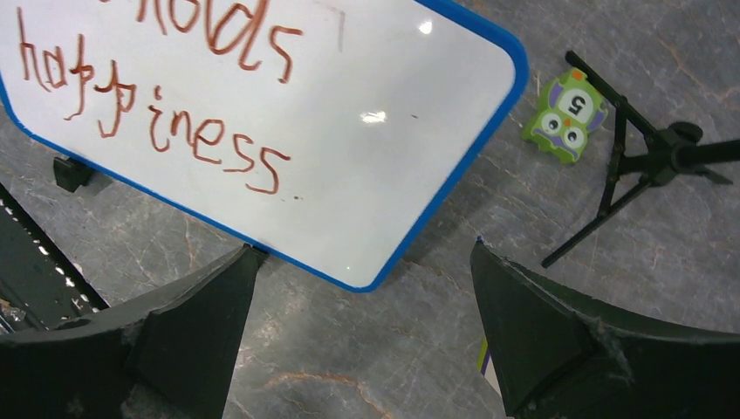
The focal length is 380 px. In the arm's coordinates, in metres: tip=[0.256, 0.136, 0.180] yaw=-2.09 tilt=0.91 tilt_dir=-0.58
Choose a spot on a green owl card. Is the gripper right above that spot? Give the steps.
Green owl card: pixel (568, 114)
Where the gripper would land: (353, 237)
Offset right in the image ≈ 0.181 m
Offset up in the image ≈ 0.100 m
Image right, in the arm's axes = (cos(yaw), sin(yaw)) = (cos(-2.09), sin(-2.09)) = (-0.496, -0.868)
Image up, in the arm's axes = (-sin(yaw), cos(yaw)) = (0.868, -0.496)
Move = offset right × image right + offset up × image up = 0.181 × (-0.496, -0.868) + 0.100 × (0.868, -0.496) = (-0.003, -0.207) m
Goal = tip + move = (0.256, 0.136) + (-0.003, -0.207) = (0.253, -0.071) m
Distance to move = √((-0.003)² + (-0.207)²) = 0.207 m
Lined up (within 0.02 m)? 0.207 ≥ 0.02, so no
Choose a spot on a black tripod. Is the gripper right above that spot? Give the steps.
Black tripod: pixel (649, 157)
Where the gripper would land: (353, 237)
Offset right in the image ≈ 0.222 m
Offset up in the image ≈ 0.060 m
Image right, in the arm's axes = (cos(yaw), sin(yaw)) = (cos(-2.09), sin(-2.09)) = (-0.496, -0.868)
Image up, in the arm's axes = (-sin(yaw), cos(yaw)) = (0.868, -0.496)
Move = offset right × image right + offset up × image up = 0.222 × (-0.496, -0.868) + 0.060 × (0.868, -0.496) = (-0.058, -0.222) m
Goal = tip + move = (0.256, 0.136) + (-0.058, -0.222) = (0.198, -0.086) m
Distance to move = √((-0.058)² + (-0.222)²) = 0.229 m
Lined up (within 0.02 m)? 0.229 ≥ 0.02, so no
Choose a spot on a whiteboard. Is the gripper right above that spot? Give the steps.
Whiteboard: pixel (375, 183)
Where the gripper would land: (353, 237)
Offset right in the image ≈ 0.012 m
Offset up in the image ≈ 0.035 m
Image right, in the arm's axes = (cos(yaw), sin(yaw)) = (cos(-2.09), sin(-2.09)) = (-0.496, -0.868)
Image up, in the arm's axes = (-sin(yaw), cos(yaw)) = (0.868, -0.496)
Move = offset right × image right + offset up × image up = 0.012 × (-0.496, -0.868) + 0.035 × (0.868, -0.496) = (0.024, -0.028) m
Goal = tip + move = (0.256, 0.136) + (0.024, -0.028) = (0.280, 0.108) m
Distance to move = √(0.024² + (-0.028)²) = 0.037 m
Lined up (within 0.02 m)? 0.037 ≥ 0.02, so no
